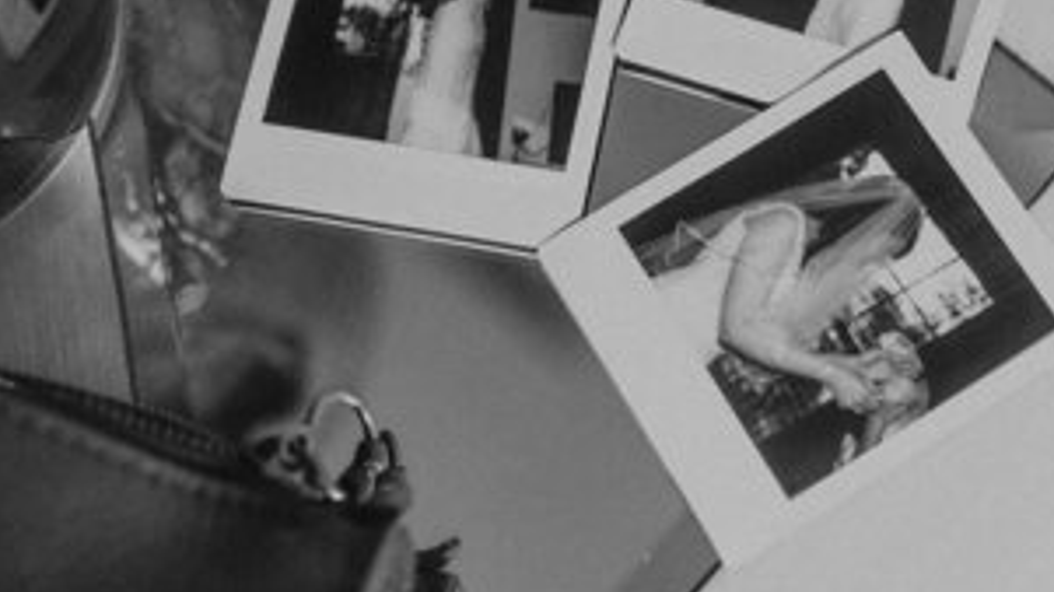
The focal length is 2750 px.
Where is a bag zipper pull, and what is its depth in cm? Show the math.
Pixel: (316, 467)
Opposite edges: (253, 439), (407, 485)
Apparent size = sqrt((407 - 253)^2 + (485 - 439)^2) = 161 px
Real size ≈ 3.1 cm
Depth = focal length * real size / apparent size = 2750 * 3.1 / 161 = 53.0 cm
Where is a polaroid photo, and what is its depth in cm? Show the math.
Pixel: (814, 296)
Opposite edges: (632, 401), (1010, 190)
Apparent size = sqrt((1010 - 632)^2 + (401 - 190)^2) = 433 px
Real size ≈ 8.8 cm
Depth = focal length * real size / apparent size = 2750 * 8.8 / 433 = 55.9 cm
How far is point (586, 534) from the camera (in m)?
0.547
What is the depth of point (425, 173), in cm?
57.6
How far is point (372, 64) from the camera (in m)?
0.586
